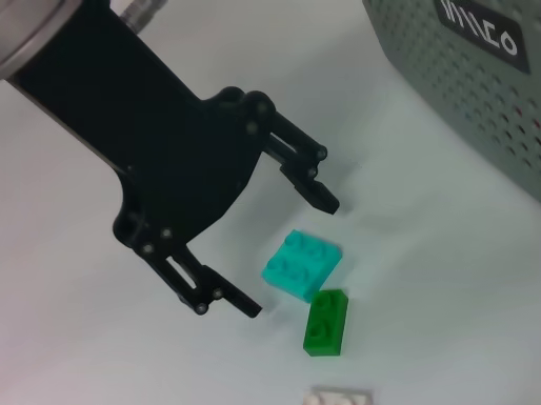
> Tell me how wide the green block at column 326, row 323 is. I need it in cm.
about 1.7cm
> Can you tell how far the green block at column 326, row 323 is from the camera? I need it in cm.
about 30.2cm
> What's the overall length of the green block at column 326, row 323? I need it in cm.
about 3.2cm
